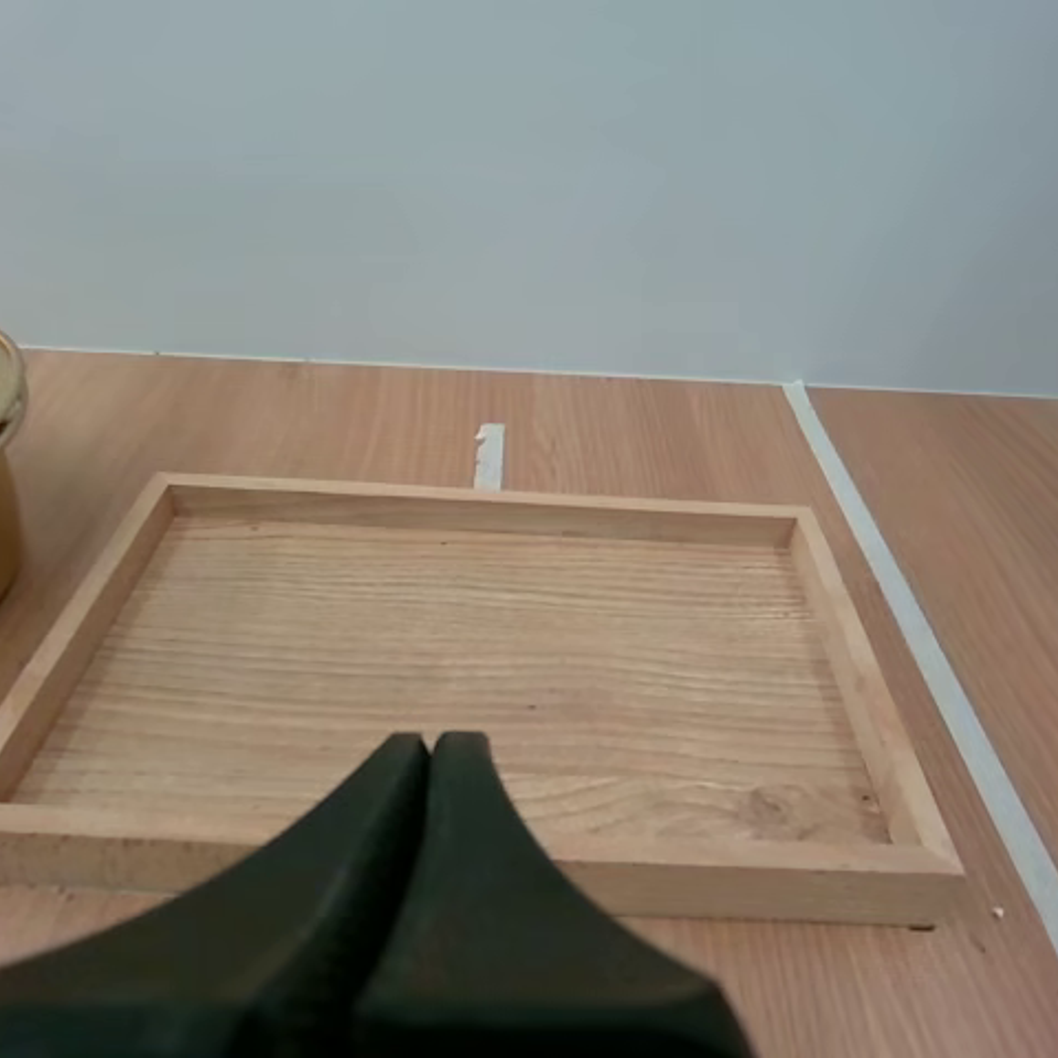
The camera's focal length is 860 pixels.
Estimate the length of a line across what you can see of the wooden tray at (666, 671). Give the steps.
Physical size ≈ 26.0 cm
Edge pixels: (21, 674), (897, 719)
Size in the image = √((897 - 21)² + (719 - 674)²) = 877 px
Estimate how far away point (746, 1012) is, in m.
0.205
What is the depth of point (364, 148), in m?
0.396
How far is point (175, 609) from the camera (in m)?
0.296
